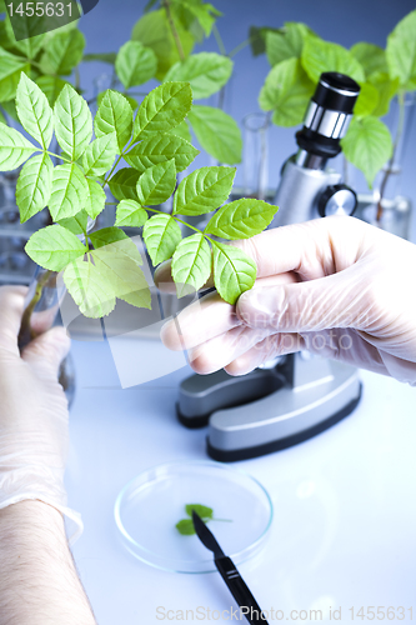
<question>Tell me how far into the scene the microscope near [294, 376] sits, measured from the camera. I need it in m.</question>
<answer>0.585 metres</answer>
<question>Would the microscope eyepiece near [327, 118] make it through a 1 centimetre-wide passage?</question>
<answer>No</answer>
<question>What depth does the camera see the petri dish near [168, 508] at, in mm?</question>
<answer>534 millimetres</answer>
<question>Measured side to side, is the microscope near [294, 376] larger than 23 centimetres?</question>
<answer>No</answer>
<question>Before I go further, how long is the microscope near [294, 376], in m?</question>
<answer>0.288 metres</answer>
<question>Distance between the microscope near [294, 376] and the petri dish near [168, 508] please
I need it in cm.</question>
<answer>13.8 centimetres</answer>
